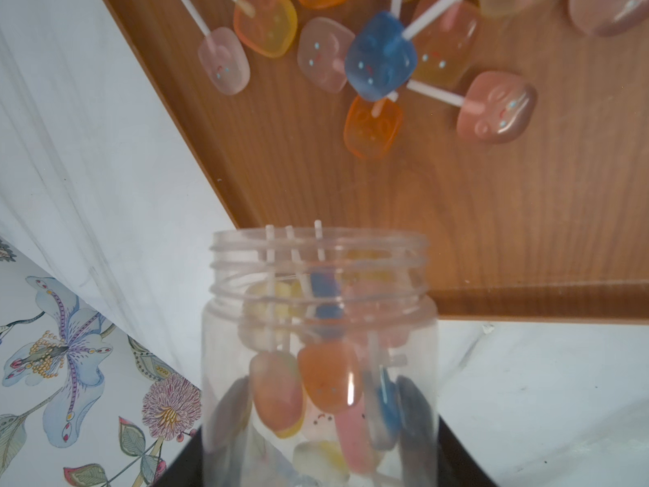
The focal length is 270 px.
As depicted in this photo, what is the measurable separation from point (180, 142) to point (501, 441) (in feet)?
0.98

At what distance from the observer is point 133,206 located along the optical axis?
0.730ft

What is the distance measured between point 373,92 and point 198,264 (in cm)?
19.8

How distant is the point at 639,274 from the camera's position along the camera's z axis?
109mm

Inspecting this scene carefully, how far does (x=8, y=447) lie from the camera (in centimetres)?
36.3

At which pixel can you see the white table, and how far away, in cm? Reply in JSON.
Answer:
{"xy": [571, 401], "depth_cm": 16.2}

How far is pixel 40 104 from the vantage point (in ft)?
0.63

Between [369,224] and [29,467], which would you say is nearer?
[369,224]

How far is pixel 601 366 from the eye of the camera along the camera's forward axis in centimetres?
14.1

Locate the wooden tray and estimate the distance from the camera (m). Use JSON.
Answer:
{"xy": [530, 211], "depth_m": 0.110}

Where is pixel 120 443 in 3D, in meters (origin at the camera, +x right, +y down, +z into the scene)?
(-0.310, 0.284, 0.419)

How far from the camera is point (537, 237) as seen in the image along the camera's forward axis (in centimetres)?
11.5

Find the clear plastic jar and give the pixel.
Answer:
(318, 321)

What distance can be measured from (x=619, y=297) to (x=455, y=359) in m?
0.09

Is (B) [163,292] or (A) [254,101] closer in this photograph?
(A) [254,101]

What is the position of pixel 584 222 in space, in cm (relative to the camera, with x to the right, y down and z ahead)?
(10.0, -0.8, 10.5)

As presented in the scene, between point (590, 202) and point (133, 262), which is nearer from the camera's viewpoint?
point (590, 202)

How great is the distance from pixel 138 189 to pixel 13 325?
0.42 metres

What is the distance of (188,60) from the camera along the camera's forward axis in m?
0.13

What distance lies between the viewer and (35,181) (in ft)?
0.86
